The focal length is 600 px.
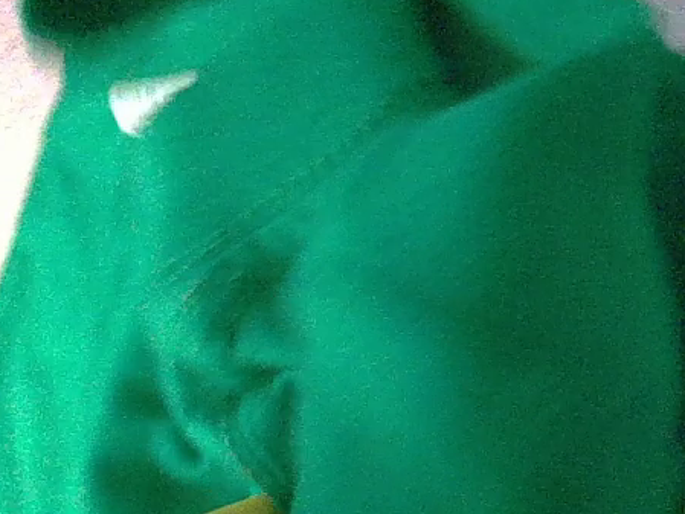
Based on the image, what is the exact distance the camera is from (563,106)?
84 millimetres

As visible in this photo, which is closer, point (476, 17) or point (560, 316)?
point (560, 316)

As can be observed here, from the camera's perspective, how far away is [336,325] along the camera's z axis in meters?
0.075

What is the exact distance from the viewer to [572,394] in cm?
6.3

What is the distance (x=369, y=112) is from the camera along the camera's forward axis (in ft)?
0.360

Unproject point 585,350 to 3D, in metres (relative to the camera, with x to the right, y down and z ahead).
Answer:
(0.028, 0.011, 0.066)

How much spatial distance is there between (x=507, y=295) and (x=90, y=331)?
0.159 metres

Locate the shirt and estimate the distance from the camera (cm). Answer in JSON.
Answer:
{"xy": [490, 388], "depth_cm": 6.3}

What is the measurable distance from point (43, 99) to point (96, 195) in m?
0.098

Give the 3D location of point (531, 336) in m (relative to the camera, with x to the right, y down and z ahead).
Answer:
(0.021, 0.009, 0.066)

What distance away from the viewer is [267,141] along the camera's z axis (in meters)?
0.116

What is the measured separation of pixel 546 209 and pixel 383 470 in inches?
1.47

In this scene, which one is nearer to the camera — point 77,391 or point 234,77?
point 234,77

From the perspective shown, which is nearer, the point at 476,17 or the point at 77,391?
the point at 476,17

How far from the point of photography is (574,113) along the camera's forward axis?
8.4 cm

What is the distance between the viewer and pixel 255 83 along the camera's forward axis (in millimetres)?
121

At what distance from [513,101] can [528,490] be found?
52mm

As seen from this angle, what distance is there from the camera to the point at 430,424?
0.063 m
